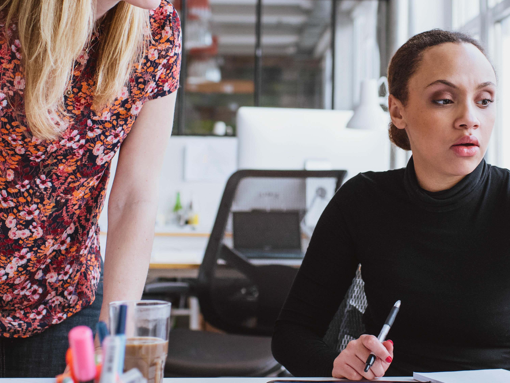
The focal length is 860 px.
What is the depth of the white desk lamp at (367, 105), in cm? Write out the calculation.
Edge pixels: (371, 78), (371, 130)
Actual size ≈ 19.0 cm
Size in the image = 130 - 78 = 52 px
Distance = focal length × actual size / size in the image = 860 × 19.0 / 52 = 314.2 cm
